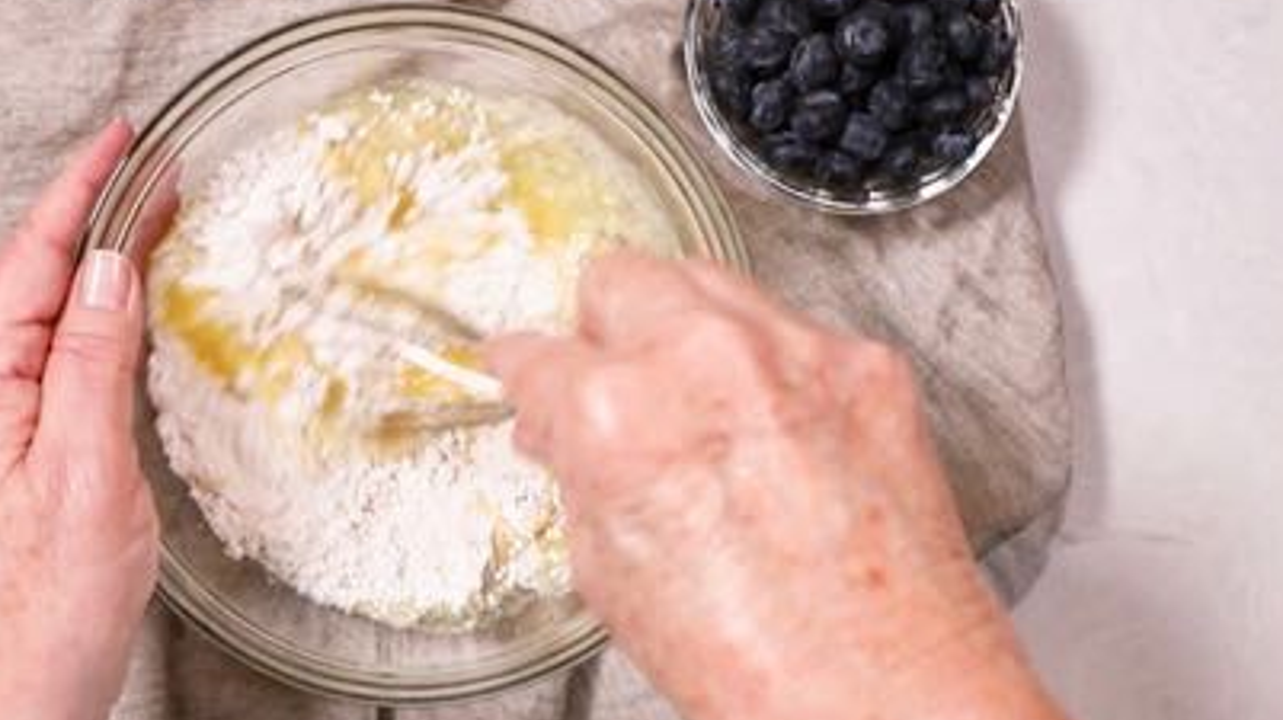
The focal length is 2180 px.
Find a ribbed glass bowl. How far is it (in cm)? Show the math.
Location: (273, 104)
Opposite edges: (331, 692), (414, 8)
Apparent size = √((414 - 331)² + (692 - 8)²) = 689 px
True size ≈ 22.1 cm
Distance from the camera = focal length × true size / apparent size = 2180 × 22.1 / 689 = 69.9 cm
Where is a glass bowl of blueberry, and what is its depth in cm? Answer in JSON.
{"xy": [855, 46], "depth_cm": 70.9}
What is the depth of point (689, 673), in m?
0.567
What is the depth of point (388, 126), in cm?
71.2
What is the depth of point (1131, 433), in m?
0.807
